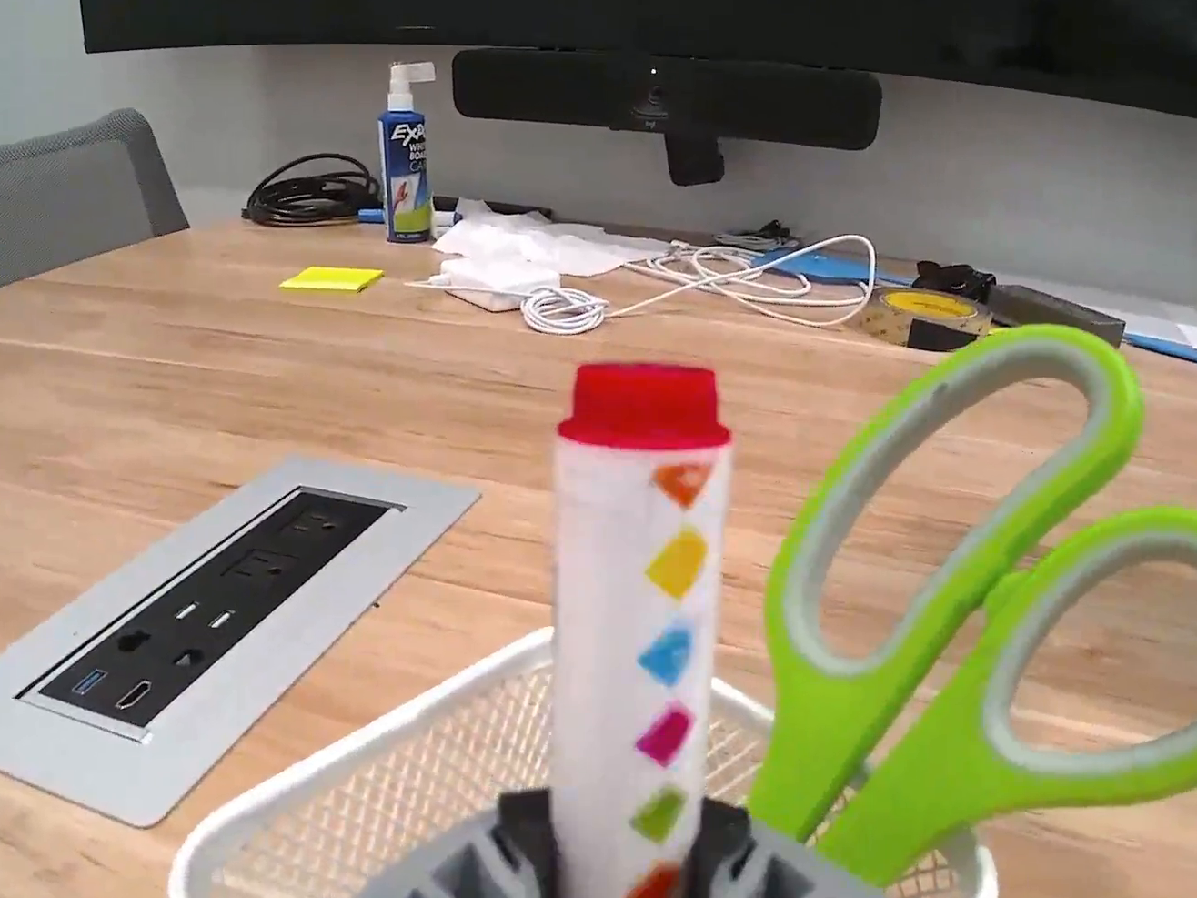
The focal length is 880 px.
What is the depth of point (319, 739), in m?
0.30
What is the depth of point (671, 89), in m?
0.90
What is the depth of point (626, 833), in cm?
9.8
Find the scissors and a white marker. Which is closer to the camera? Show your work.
Scissors: at (1111, 777), depth ≈ 12.0 cm
White marker: at (636, 687), depth ≈ 9.2 cm
Depths: 9.2 < 12.0
Closer to the camera: white marker
